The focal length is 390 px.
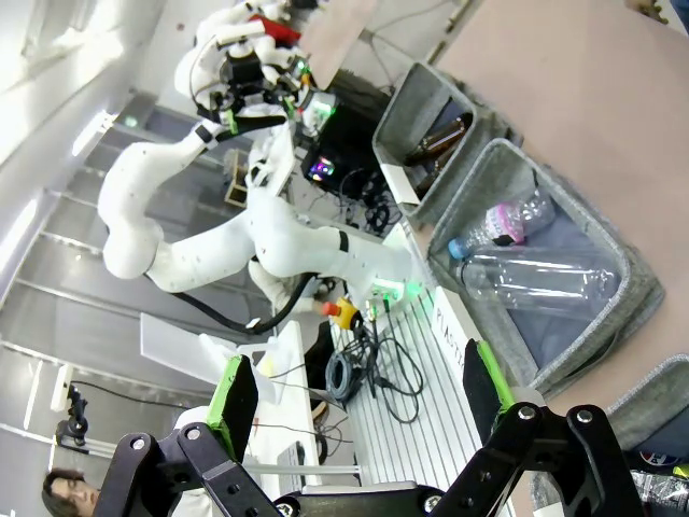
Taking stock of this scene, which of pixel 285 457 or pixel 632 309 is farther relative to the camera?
pixel 285 457

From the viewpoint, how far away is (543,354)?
46.0 centimetres

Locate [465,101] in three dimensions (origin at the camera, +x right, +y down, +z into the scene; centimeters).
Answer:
(19.4, -26.5, 57.5)

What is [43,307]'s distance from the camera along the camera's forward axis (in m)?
2.275

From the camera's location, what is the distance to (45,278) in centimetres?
238.2

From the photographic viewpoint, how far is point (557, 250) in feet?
1.564

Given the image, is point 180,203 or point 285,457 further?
point 180,203

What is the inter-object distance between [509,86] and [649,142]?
0.319m

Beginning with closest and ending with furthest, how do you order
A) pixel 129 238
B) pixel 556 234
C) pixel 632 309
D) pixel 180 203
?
1. pixel 632 309
2. pixel 556 234
3. pixel 129 238
4. pixel 180 203

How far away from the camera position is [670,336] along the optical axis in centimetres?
31.8

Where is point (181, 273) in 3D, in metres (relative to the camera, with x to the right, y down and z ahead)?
(-0.346, 0.013, 0.790)

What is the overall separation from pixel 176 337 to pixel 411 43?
6.910 ft

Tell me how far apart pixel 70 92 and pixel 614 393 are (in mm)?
3676

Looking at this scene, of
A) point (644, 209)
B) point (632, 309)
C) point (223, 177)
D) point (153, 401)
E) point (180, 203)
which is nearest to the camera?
point (632, 309)

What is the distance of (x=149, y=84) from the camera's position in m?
4.536

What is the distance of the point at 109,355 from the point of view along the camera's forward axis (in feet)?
7.971

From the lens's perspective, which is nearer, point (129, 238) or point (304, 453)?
point (129, 238)

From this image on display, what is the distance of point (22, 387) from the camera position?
6.227 feet

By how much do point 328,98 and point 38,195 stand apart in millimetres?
2661

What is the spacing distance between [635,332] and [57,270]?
331.8 centimetres

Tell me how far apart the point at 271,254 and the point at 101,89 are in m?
3.799

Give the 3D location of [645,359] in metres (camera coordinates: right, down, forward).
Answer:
(0.333, 0.102, 0.338)

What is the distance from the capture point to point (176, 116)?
15.248 ft
